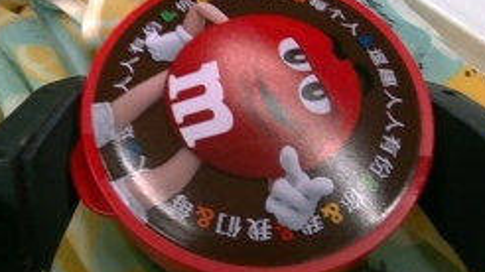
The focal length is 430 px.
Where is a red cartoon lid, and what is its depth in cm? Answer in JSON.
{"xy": [253, 156], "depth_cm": 7.6}
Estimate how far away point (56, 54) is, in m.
0.14
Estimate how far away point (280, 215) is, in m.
0.07
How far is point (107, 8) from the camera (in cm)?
13.9
